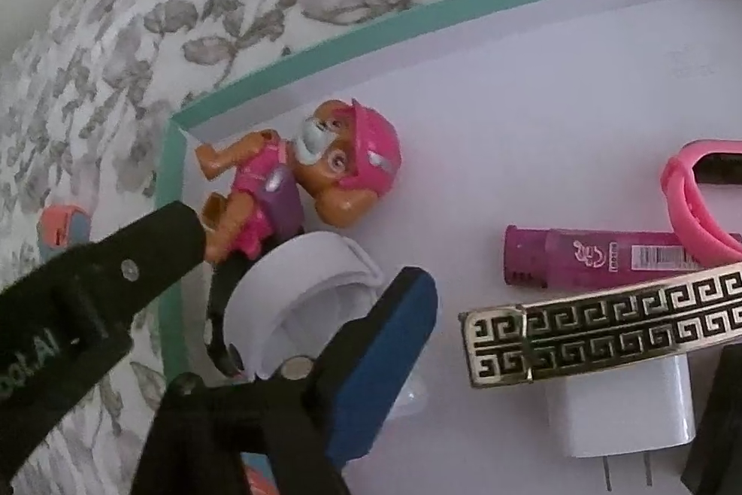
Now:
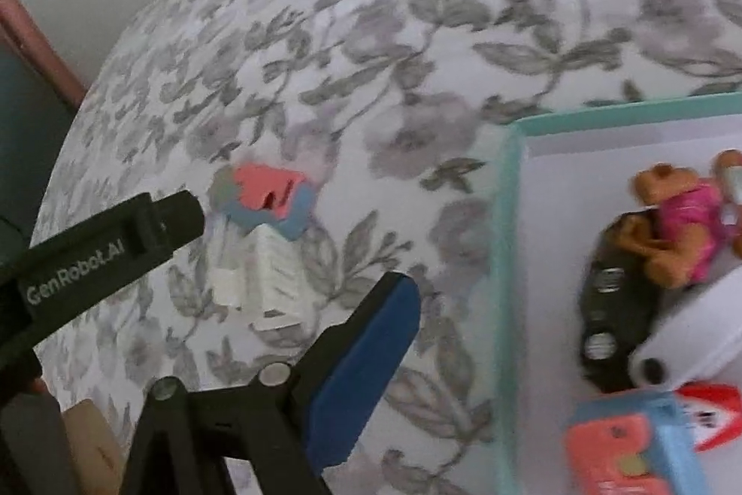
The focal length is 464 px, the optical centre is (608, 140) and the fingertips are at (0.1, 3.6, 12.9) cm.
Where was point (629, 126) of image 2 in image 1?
[263, 95]
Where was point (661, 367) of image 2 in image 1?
[239, 354]
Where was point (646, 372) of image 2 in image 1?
[235, 358]
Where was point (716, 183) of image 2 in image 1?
[289, 143]
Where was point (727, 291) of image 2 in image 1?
[264, 268]
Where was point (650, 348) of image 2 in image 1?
[226, 335]
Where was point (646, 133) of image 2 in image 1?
[280, 99]
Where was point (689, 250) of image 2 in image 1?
[225, 224]
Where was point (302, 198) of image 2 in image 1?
[78, 229]
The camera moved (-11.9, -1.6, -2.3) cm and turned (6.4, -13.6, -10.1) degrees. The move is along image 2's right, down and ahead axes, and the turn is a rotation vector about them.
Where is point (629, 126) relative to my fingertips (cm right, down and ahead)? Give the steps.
Same point in image 1: (263, 95)
Lens distortion: too large to triangulate
Depth ~ 22.0 cm
Right of the camera = (x - centre x) * depth / focal length = (629 - 608) * 22.0 / 464 = 1.0 cm
Down from the camera = (y - centre y) * depth / focal length = (126 - 140) * 22.0 / 464 = -0.7 cm
Offset = (right, down, depth) - fingertips = (1.0, -0.7, 22.0) - (0.1, 3.6, 12.9) = (0.9, -4.3, 9.1) cm
Between the fingers? no
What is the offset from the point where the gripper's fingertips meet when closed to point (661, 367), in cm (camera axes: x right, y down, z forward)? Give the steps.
Same point in image 1: (239, 354)
Lens distortion: too large to triangulate
Depth ~ 14.0 cm
Right of the camera ~ 1.8 cm
Down from the camera ~ 7.5 cm
Offset = (right, down, depth) - fingertips = (1.8, 7.5, 14.0) - (0.1, 3.6, 12.9) = (1.7, 3.9, 1.1) cm
Between the fingers? no
